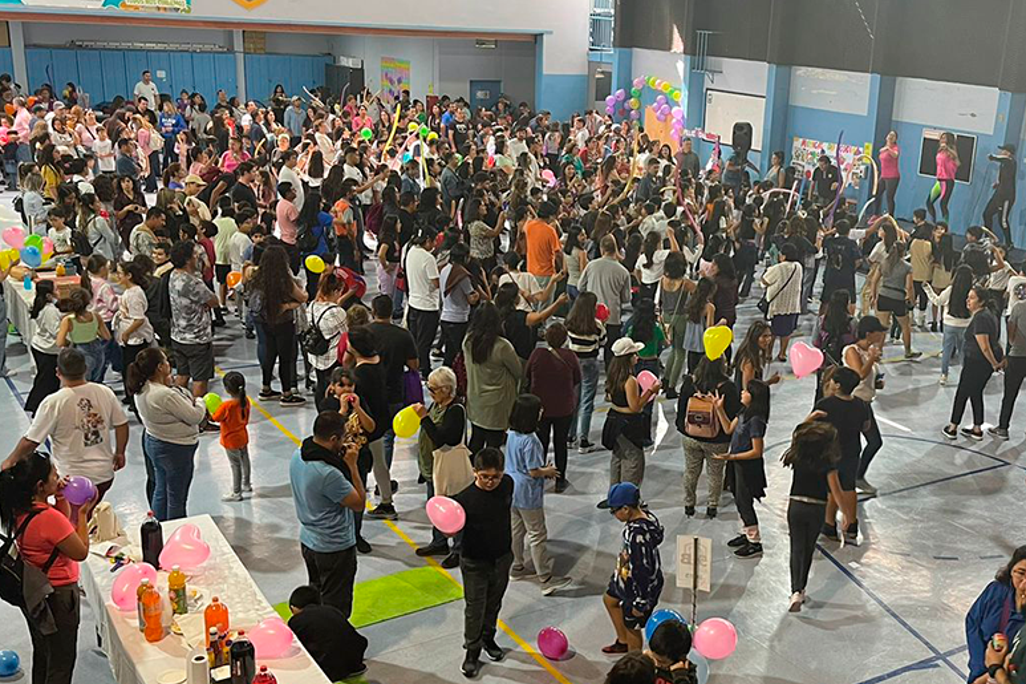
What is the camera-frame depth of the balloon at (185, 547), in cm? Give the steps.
Edges: (161, 553), (210, 553)
Real size across the line of sight ≈ 26.1 cm
Apparent size = 210 − 161 = 49 px
Focal length ≈ 1010 px
Depth = focal length × real size / apparent size = 1010 × 26.1 / 49 = 538.0 cm
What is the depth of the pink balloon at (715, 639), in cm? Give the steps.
Edges: (692, 638), (738, 638)
Real size across the line of sight ≈ 22.6 cm
Apparent size = 738 − 692 = 46 px
Depth = focal length × real size / apparent size = 1010 × 22.6 / 46 = 496.2 cm
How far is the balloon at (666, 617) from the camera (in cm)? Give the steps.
Edges: (644, 637), (685, 619)
Real size across the line of sight ≈ 19.8 cm
Apparent size = √((685 − 644)² + (637 − 619)²) = 45 px
Depth = focal length × real size / apparent size = 1010 × 19.8 / 45 = 444.4 cm
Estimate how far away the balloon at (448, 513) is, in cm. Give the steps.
Edges: (445, 496), (445, 537)
Real size across the line of sight ≈ 22.5 cm
Apparent size = 537 − 496 = 41 px
Depth = focal length × real size / apparent size = 1010 × 22.5 / 41 = 554.3 cm
